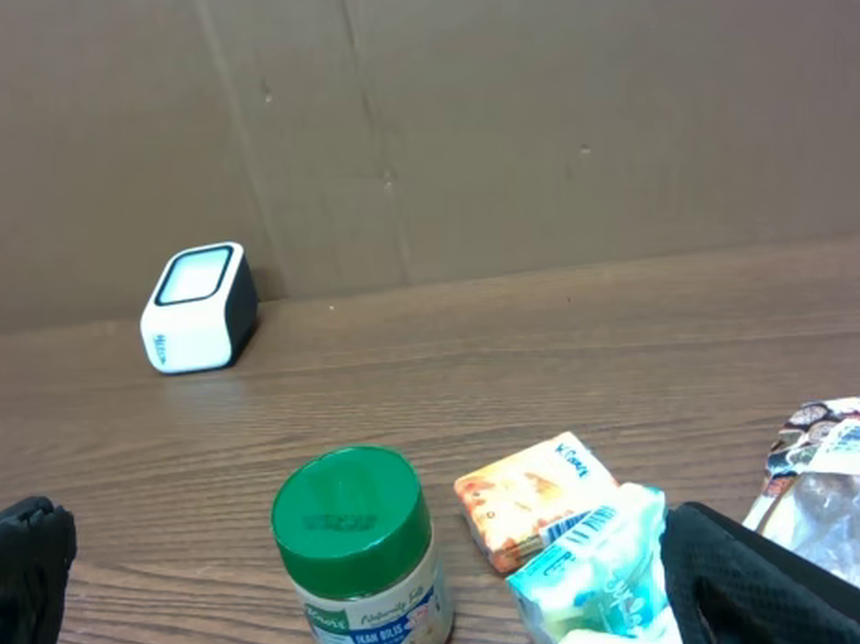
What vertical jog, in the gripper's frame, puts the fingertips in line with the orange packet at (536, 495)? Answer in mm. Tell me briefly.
Go 141 mm down.
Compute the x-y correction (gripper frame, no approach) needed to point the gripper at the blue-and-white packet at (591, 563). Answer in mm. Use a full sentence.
It's 85 mm right and 120 mm down in the gripper's frame.
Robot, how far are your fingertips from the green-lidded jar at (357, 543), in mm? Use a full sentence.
The gap from the gripper tips to the green-lidded jar at (357, 543) is around 147 mm.
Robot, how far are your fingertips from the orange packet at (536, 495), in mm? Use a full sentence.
The gap from the gripper tips to the orange packet at (536, 495) is around 232 mm.
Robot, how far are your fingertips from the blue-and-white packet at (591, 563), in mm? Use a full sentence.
The gap from the gripper tips to the blue-and-white packet at (591, 563) is around 180 mm.
